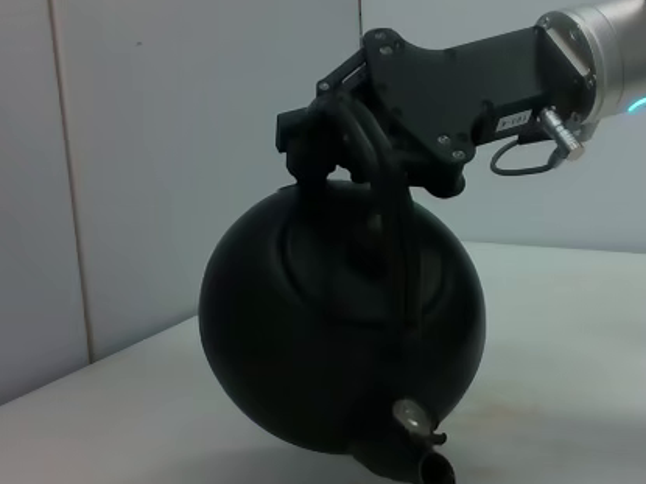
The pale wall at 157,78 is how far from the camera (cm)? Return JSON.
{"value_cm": 68.2}

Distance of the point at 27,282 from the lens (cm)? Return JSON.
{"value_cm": 59.5}

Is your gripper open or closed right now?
It looks closed on something it is holding.

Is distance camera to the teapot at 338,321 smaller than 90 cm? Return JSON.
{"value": true}

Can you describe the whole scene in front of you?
A dark, rounded kettle hangs from a black gripper on a silver robot arm that comes in from the upper right. The kettle is tilted so its spout points down toward the bottom of the view. Behind it are a plain white surface and pale walls with thin vertical seams.

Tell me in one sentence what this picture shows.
A black robot gripper is holding a round black kettle by its handle, with a white surface and pale walls around it.

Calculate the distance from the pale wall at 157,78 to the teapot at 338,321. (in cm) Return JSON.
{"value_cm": 36.9}

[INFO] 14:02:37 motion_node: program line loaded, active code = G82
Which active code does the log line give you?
G82

